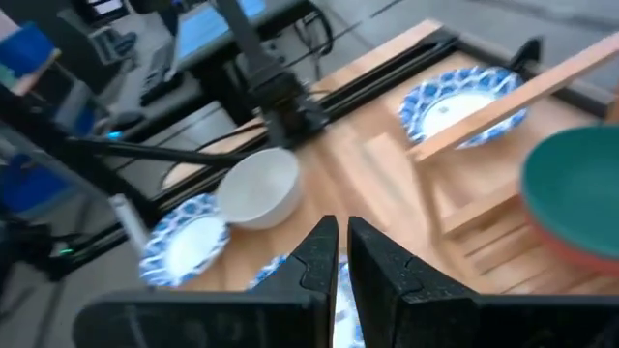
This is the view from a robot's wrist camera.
camera-nearest of pixel column 581, row 283 and pixel column 423, row 102: Pixel column 581, row 283.
pixel column 367, row 92 depth from viewpoint: 25.8 inches.
viewer distance to pixel column 513, row 181: 15.1 inches.
depth to pixel column 309, row 128: 25.3 inches.
pixel column 513, row 181 ↔ pixel column 581, row 283 distance: 5.0 inches.
